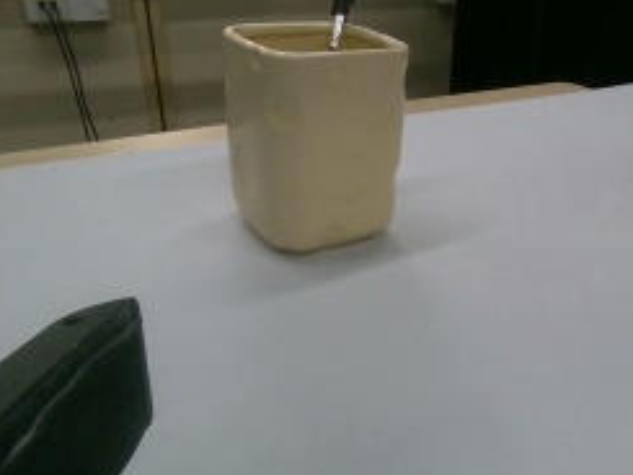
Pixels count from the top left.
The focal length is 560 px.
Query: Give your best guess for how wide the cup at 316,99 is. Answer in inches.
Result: About 3.8in, judging by the image.
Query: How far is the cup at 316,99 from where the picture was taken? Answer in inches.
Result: Approximately 10.5in.
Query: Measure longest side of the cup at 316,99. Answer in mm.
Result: around 134mm
